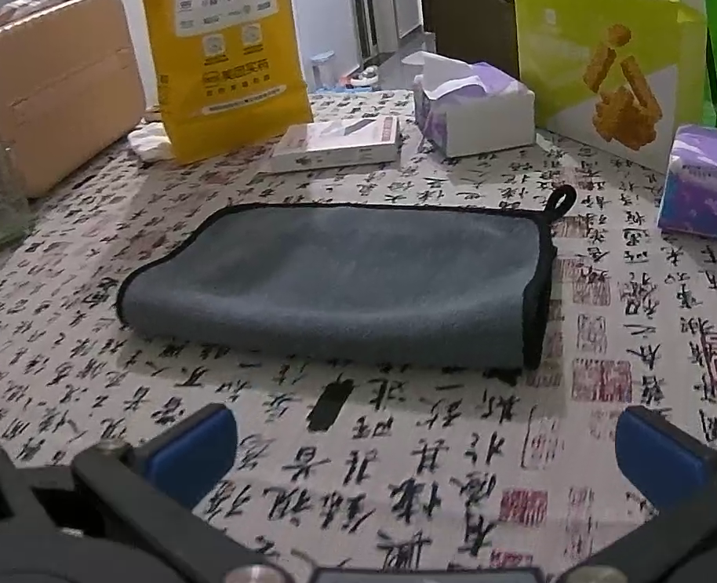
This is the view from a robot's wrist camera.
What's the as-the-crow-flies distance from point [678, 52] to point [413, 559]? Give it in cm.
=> 44.8
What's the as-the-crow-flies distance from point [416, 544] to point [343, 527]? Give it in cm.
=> 3.5
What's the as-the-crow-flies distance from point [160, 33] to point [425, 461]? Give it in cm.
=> 56.3
